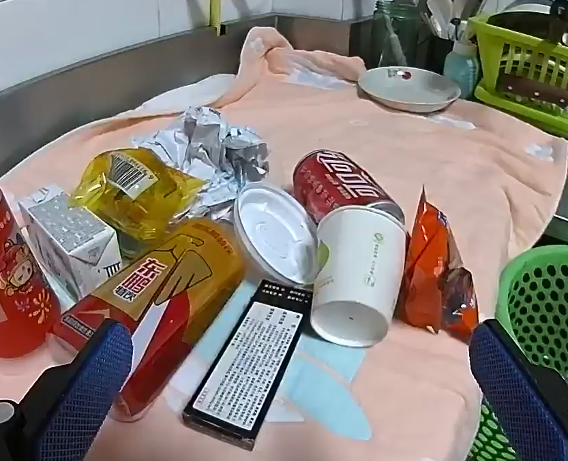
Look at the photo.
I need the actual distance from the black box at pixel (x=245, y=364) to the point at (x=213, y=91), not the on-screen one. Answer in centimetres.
48.3 centimetres

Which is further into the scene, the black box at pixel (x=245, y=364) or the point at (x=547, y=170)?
the point at (x=547, y=170)

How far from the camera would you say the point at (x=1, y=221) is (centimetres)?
21.6 centimetres

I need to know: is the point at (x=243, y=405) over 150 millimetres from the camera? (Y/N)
Y

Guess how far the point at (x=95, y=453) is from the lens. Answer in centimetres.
21.1 centimetres

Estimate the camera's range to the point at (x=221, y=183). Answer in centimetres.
34.2 centimetres

